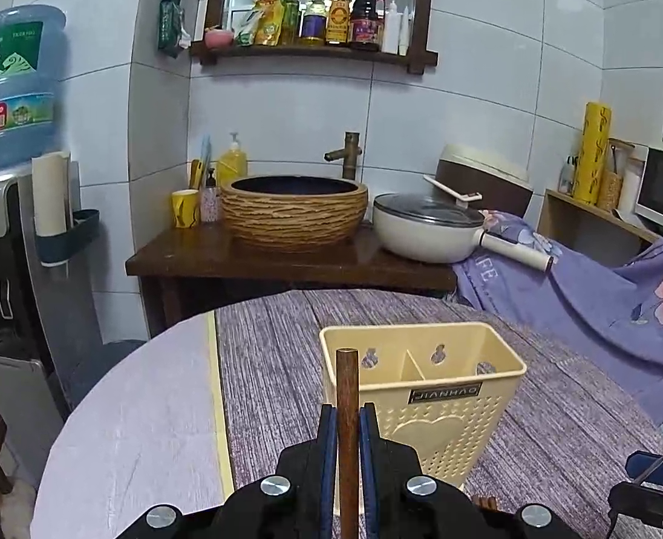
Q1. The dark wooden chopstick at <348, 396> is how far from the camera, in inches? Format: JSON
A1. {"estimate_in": 4.2}

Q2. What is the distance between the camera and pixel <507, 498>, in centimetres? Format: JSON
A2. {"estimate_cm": 27.7}

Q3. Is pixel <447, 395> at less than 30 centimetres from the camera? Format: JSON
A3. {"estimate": true}

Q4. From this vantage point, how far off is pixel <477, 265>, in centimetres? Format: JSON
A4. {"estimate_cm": 84.7}

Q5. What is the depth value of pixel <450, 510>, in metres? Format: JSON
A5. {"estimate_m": 0.059}

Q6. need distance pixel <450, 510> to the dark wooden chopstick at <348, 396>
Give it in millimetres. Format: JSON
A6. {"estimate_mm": 51}

